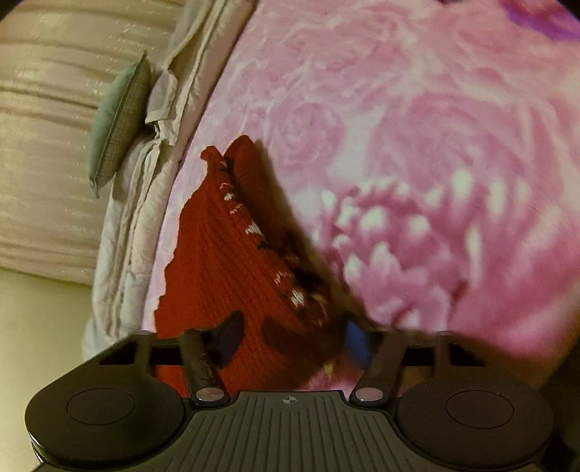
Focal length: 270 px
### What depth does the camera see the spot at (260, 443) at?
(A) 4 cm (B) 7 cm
A

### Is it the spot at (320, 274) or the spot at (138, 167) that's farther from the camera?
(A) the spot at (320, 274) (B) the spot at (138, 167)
B

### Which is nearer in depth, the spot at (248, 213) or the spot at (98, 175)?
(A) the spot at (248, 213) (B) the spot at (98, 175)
A

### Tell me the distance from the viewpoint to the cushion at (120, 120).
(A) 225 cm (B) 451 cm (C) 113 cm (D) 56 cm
D

